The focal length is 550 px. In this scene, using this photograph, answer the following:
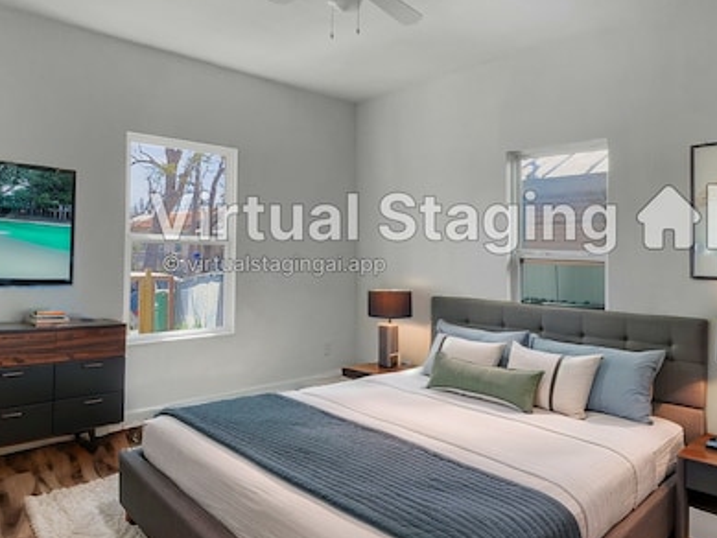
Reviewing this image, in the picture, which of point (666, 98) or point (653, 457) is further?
point (666, 98)

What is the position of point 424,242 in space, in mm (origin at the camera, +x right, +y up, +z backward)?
(605, 244, -4867)

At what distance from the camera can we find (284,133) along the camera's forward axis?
17.1 feet

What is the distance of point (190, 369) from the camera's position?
4.85 metres

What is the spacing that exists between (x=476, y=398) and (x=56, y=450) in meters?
2.92

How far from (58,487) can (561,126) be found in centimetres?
387

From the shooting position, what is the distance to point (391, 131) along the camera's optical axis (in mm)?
5164

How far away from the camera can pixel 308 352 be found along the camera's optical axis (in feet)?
17.8

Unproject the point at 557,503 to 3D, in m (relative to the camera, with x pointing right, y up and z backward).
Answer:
(0.73, -0.85, -1.98)

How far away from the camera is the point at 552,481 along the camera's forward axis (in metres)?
2.14

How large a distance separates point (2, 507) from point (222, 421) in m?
1.36

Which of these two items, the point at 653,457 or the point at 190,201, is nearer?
the point at 653,457

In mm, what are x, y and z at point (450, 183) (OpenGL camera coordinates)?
(790, 728, -4570)

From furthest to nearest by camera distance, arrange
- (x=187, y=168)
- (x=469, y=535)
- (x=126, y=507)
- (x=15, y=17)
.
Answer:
(x=187, y=168) > (x=15, y=17) > (x=126, y=507) > (x=469, y=535)

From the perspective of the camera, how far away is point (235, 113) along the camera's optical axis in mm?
4926

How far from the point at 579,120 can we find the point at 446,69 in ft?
4.35

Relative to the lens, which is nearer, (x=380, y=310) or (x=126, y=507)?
(x=126, y=507)

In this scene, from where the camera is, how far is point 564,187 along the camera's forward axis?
380cm

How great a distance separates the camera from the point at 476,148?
4.32 meters

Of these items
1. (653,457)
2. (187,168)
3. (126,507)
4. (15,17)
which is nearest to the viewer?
(653,457)

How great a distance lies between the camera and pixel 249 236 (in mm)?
5074

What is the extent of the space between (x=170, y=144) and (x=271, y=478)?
127 inches

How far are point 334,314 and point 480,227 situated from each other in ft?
6.19
